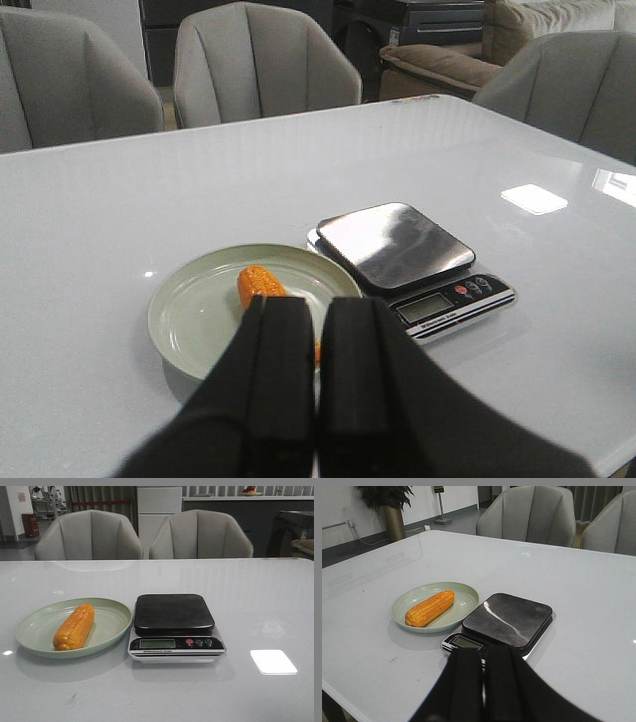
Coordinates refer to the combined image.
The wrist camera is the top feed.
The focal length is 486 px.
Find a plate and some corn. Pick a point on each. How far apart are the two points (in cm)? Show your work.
Plate: pixel (188, 310), depth ≈ 46.6 cm
Corn: pixel (260, 283), depth ≈ 45.7 cm
Difference across the image ≈ 7.5 cm
Depth difference = 46.6 - 45.7 = 0.9 cm
Distance = √(difference across the image² + depth difference²) = √(7.5² + 0.9²) = 7.6 cm
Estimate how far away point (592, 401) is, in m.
0.416
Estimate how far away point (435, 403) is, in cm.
7.4
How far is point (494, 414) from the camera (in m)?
0.072
